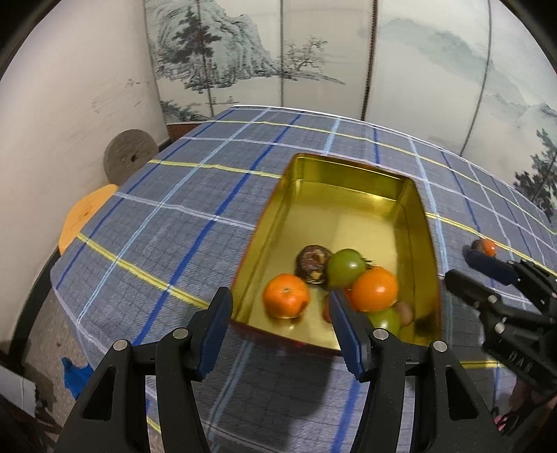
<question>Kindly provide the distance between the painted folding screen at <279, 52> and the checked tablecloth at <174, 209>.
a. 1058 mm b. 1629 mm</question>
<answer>a.</answer>
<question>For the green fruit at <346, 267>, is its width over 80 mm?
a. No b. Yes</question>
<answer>a.</answer>
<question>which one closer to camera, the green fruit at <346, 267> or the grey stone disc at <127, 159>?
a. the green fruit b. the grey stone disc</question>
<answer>a.</answer>
